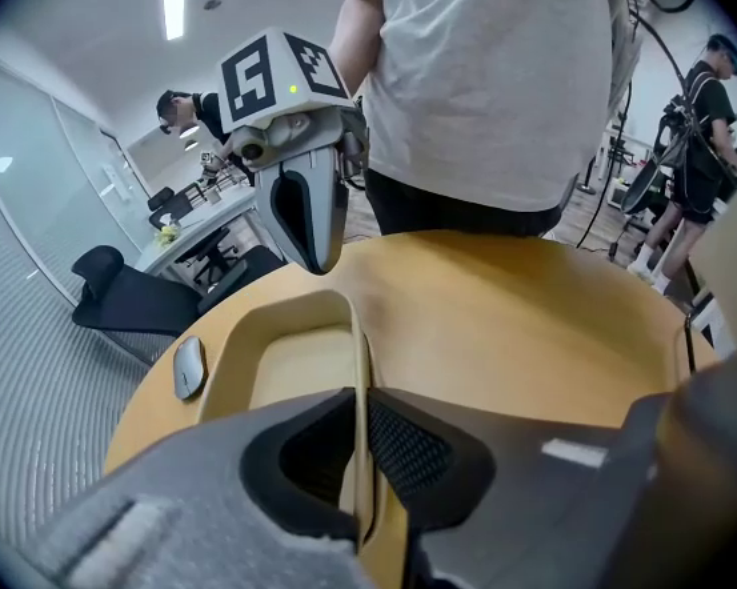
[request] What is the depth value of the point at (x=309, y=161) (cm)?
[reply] approximately 13.8 cm
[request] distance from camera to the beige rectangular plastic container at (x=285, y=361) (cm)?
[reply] approximately 15.6 cm
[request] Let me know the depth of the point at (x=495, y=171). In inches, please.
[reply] approximately 8.3 in
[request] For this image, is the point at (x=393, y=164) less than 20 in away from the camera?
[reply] yes
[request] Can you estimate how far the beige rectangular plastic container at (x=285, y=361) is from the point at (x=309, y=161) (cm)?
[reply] approximately 16.5 cm
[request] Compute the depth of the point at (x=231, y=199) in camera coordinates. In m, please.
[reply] approximately 0.930 m
